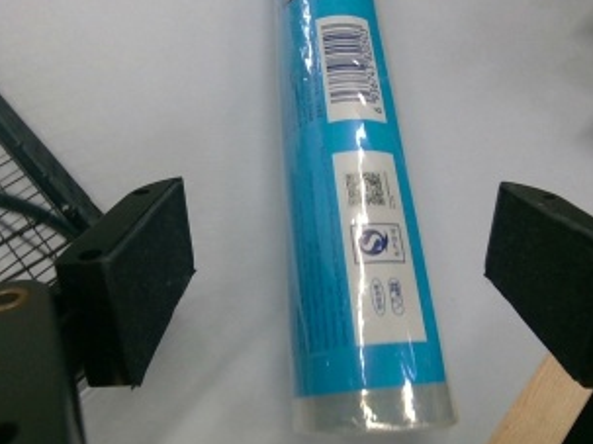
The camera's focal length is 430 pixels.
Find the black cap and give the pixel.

Not in this picture.

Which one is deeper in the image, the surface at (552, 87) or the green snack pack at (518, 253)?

Green snack pack not visible.

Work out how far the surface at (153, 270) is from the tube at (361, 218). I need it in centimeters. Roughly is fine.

9

